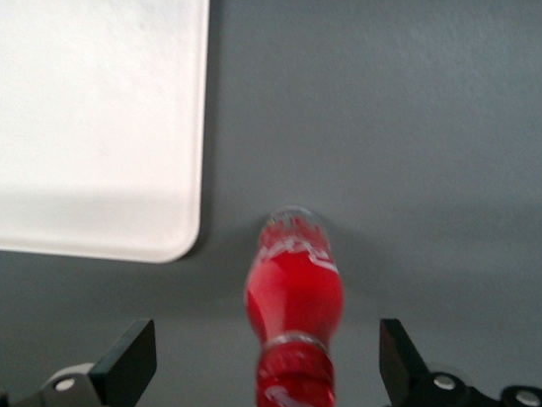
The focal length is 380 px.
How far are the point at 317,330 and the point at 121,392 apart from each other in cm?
7.3

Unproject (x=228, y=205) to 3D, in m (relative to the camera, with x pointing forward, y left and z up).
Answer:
(0.292, 0.032, -0.002)

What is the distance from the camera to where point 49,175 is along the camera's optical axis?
0.959 ft

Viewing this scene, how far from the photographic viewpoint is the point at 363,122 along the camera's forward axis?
0.909 feet

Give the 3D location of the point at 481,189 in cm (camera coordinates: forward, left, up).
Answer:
(28.3, -16.1, 1.1)

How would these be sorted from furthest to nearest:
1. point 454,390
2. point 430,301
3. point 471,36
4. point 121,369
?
point 430,301, point 471,36, point 121,369, point 454,390

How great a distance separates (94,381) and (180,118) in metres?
0.206

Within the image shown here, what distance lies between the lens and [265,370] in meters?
0.134

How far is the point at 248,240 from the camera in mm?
297

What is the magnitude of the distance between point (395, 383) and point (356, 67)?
0.219 meters

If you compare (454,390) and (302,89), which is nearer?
(454,390)

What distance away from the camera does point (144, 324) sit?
0.452ft

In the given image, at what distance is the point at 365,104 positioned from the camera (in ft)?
0.900

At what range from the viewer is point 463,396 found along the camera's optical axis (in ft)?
0.289

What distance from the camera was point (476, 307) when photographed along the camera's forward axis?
302 millimetres

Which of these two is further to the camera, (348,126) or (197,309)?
(197,309)

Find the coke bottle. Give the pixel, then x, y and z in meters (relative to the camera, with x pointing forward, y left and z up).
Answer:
(293, 355), at (0.133, -0.008, -0.053)

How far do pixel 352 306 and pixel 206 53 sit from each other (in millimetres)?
223
